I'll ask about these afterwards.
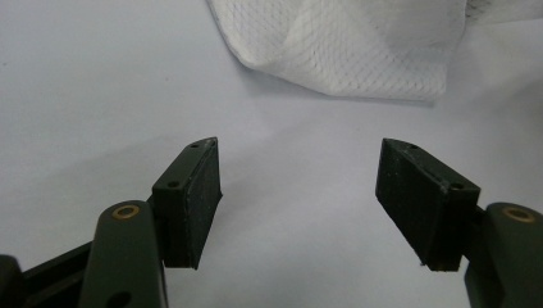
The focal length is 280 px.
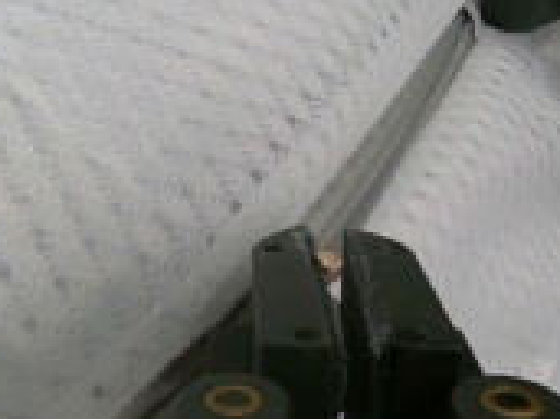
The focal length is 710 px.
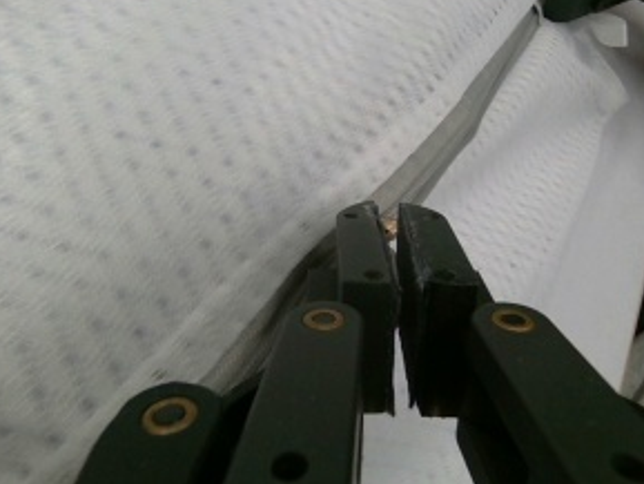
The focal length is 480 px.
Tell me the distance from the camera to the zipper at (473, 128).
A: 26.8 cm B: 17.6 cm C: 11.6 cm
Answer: B
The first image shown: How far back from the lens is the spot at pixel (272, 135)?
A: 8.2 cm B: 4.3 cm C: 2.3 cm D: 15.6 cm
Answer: D
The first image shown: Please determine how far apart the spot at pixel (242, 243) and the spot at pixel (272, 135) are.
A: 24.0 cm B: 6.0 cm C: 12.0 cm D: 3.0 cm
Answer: B
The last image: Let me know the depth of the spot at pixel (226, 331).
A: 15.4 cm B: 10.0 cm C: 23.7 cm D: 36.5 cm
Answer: B
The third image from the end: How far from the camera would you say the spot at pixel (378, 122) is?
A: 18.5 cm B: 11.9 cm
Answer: A
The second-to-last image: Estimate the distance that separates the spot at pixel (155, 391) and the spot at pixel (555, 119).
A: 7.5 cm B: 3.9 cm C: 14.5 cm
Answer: C
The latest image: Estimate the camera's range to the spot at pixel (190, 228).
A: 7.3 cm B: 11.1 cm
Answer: B
